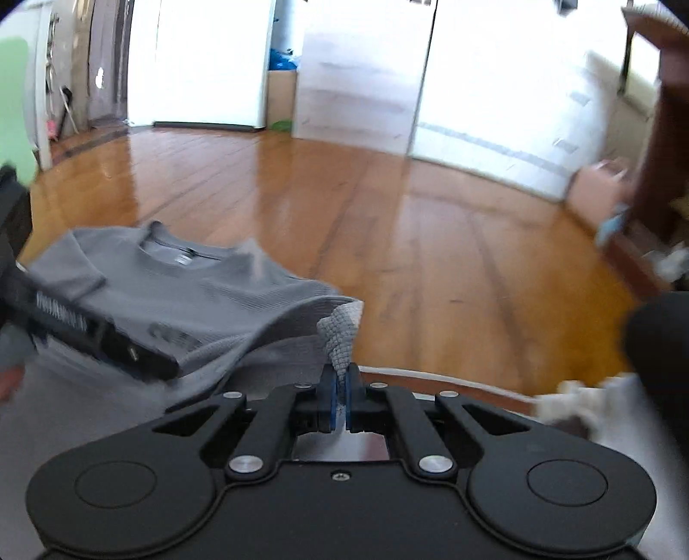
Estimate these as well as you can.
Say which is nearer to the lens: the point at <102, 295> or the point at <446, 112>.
point at <102, 295>
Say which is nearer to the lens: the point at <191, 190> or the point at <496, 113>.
point at <191, 190>
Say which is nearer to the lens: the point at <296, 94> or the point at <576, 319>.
point at <576, 319>
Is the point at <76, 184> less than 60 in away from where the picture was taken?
Yes
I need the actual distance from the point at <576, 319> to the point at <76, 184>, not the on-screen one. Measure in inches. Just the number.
47.4
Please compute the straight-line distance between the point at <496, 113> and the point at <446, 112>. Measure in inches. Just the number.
7.4
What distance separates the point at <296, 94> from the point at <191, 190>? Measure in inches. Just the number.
27.6
